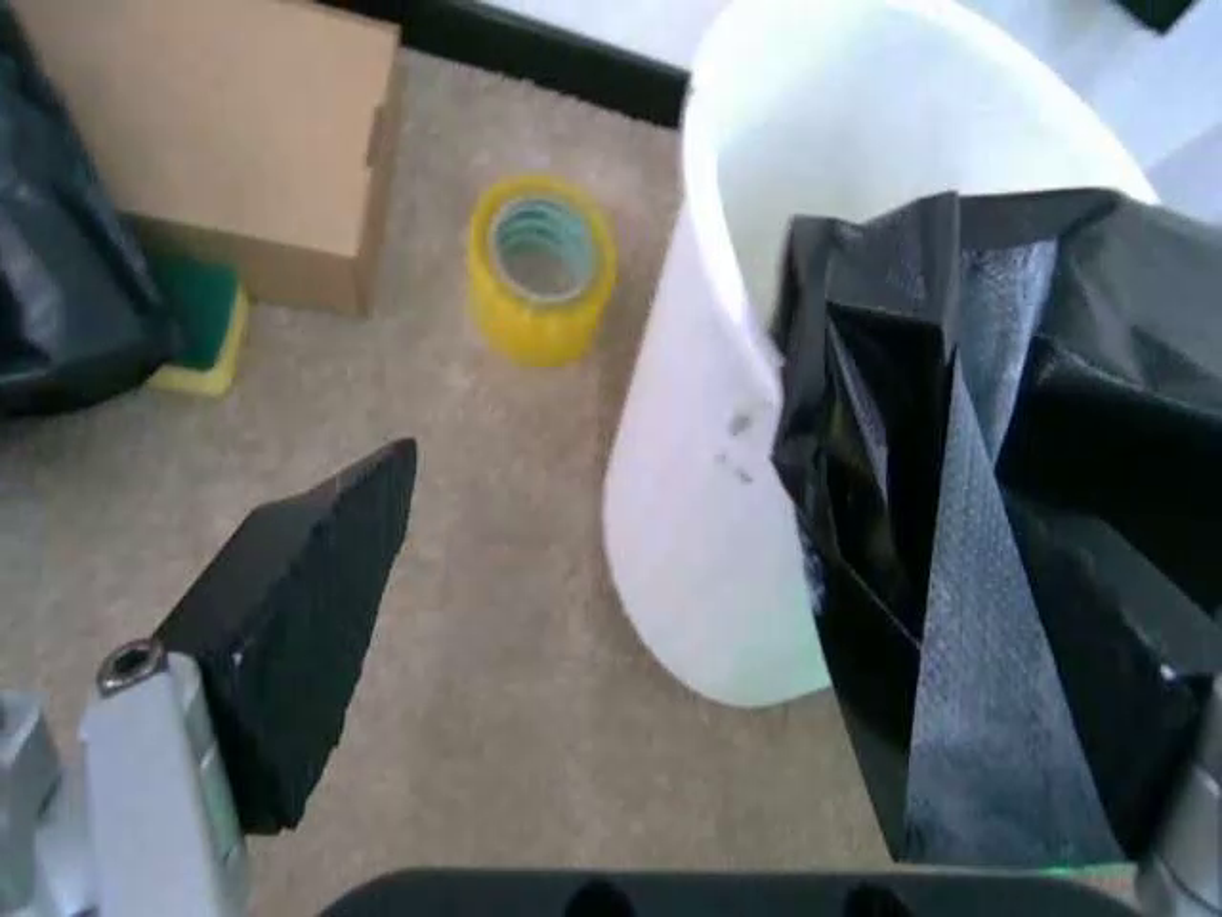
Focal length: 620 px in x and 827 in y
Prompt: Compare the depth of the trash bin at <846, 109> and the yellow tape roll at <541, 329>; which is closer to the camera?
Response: the trash bin

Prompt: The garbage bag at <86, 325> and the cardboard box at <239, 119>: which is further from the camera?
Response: the cardboard box

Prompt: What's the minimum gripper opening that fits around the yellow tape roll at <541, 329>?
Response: 11.8 cm

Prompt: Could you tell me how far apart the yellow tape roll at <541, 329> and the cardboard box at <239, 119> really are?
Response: 24.9 cm

